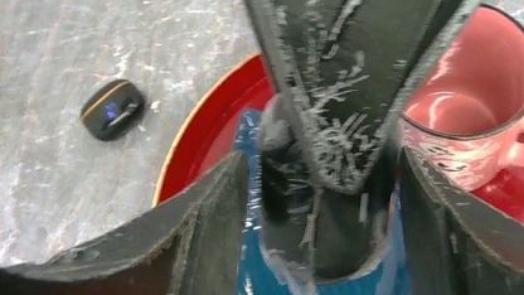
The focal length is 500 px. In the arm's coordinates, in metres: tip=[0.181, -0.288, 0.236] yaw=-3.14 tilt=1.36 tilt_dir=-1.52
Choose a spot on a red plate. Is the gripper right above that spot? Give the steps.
Red plate: at (203, 140)
Where the gripper would land: (324, 160)
Error right in the image ≈ -0.147 m
Error up in the image ≈ 0.102 m
Image right, in the arm's axes = (cos(yaw), sin(yaw)) = (cos(-3.14), sin(-3.14)) = (-1.000, -0.002)
Image up, in the arm's axes = (-sin(yaw), cos(yaw)) = (0.002, -1.000)
Move = error right * image right + error up * image up = -0.147 * (-1.000, -0.002) + 0.102 * (0.002, -1.000) = (0.147, -0.102) m
New position = tip + move = (0.181, -0.288) + (0.147, -0.102) = (0.328, -0.390) m
Distance to move = sqrt(0.147^2 + (-0.102)^2) = 0.179 m
Lined up (within 0.02 m)? 0.179 >= 0.02, so no
